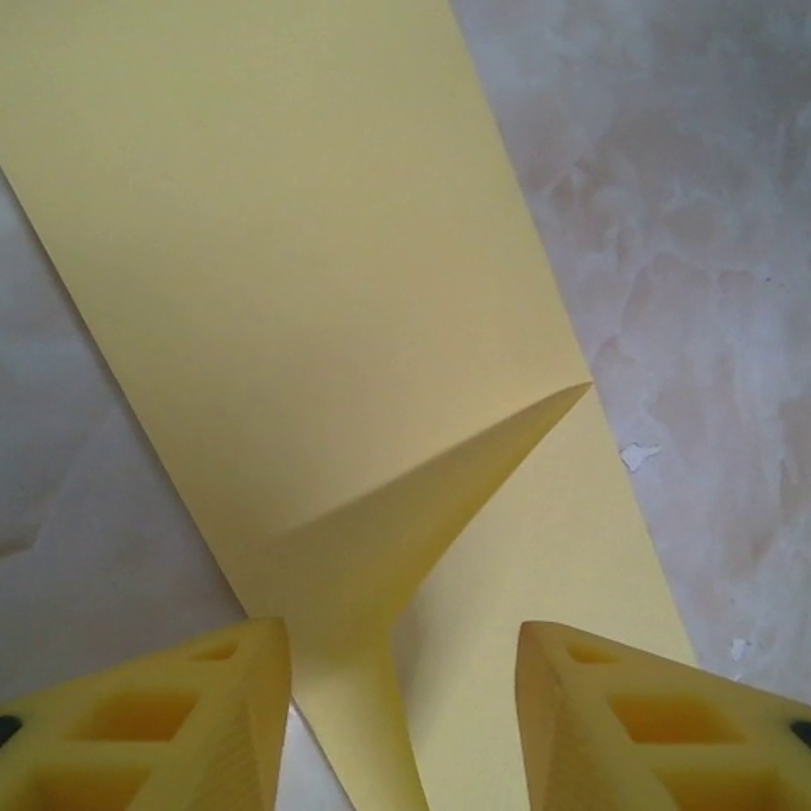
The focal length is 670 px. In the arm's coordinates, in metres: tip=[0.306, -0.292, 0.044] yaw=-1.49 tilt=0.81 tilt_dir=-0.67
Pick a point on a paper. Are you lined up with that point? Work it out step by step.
Paper: at (267, 193)
Spot straight below the gripper: (307, 618)
Gap right in the image ≈ -0.010 m
Gap up in the image ≈ 0.075 m
Image right, in the arm's axes = (cos(yaw), sin(yaw)) = (cos(-1.49), sin(-1.49)) = (0.081, -0.997)
Image up, in the arm's axes = (-sin(yaw), cos(yaw)) = (0.997, 0.081)
Move = gap right * image right + gap up * image up = -0.010 * (0.081, -0.997) + 0.075 * (0.997, 0.081) = (0.074, 0.016) m
Target = tip + move = (0.306, -0.292) + (0.074, 0.016) = (0.380, -0.276) m
Length of the move = sqrt(0.074^2 + 0.016^2) = 0.076 m
Lined up (within 0.02 m)? 0.076 >= 0.02, so no
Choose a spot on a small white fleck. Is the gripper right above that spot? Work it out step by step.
Small white fleck: at (632, 455)
Spot straight below the gripper: (307, 618)
Gap right in the image ≈ 0.091 m
Gap up in the image ≈ 0.031 m
Image right, in the arm's axes = (cos(yaw), sin(yaw)) = (cos(-1.49), sin(-1.49)) = (0.081, -0.997)
Image up, in the arm's axes = (-sin(yaw), cos(yaw)) = (0.997, 0.081)
Move = gap right * image right + gap up * image up = 0.091 * (0.081, -0.997) + 0.031 * (0.997, 0.081) = (0.038, -0.088) m
Target = tip + move = (0.306, -0.292) + (0.038, -0.088) = (0.344, -0.380) m
Length of the move = sqrt(0.038^2 + (-0.088)^2) = 0.096 m
Lined up (within 0.02 m)? 0.096 >= 0.02, so no
